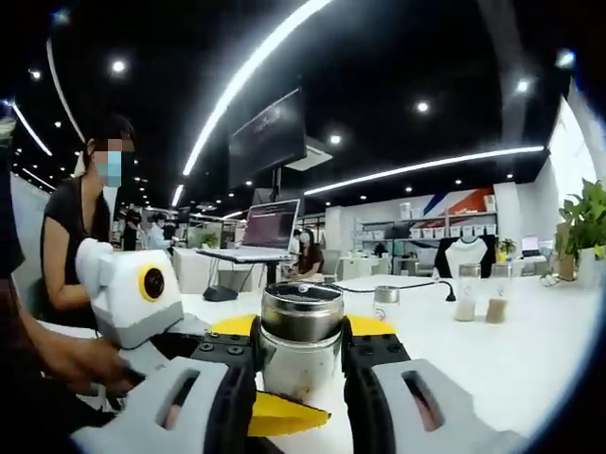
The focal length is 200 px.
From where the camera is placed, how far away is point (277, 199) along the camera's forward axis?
988mm

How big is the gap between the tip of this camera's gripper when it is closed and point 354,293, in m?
0.588

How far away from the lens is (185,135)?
3.090 meters

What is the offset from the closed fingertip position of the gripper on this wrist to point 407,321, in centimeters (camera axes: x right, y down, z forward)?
(21.6, 14.6, 22.1)

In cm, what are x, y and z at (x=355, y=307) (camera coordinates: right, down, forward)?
(14.2, 21.3, 48.1)

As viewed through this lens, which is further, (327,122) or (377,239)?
(377,239)

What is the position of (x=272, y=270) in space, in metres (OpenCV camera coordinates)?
(-0.138, 0.206, 0.931)

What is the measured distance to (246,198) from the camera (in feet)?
18.240

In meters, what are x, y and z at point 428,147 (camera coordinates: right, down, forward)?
(2.513, -1.579, 3.139)

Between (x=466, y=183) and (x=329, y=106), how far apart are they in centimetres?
420.6

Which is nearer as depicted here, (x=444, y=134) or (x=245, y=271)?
(x=245, y=271)

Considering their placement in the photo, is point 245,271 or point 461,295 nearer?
point 461,295

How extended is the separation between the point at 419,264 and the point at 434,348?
4170 millimetres

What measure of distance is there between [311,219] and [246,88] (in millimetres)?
4423

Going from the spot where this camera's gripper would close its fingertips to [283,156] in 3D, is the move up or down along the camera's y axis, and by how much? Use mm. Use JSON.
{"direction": "up", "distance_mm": 342}

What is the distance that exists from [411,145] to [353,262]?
8.365ft

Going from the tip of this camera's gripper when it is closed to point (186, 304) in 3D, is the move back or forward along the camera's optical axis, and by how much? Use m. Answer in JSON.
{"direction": "forward", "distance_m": 0.254}

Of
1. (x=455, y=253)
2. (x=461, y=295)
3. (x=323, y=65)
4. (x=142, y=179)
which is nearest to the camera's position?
(x=461, y=295)

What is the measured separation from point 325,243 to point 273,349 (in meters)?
5.993

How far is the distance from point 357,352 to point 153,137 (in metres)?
4.543

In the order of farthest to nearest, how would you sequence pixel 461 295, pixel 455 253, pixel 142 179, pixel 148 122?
pixel 142 179 > pixel 148 122 > pixel 455 253 > pixel 461 295

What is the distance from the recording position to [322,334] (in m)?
0.089

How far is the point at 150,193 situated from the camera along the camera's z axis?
565.9cm

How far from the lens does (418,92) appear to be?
1896mm

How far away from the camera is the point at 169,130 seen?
2.818 meters

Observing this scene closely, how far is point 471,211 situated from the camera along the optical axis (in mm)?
3505

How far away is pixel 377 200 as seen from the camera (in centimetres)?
562.1
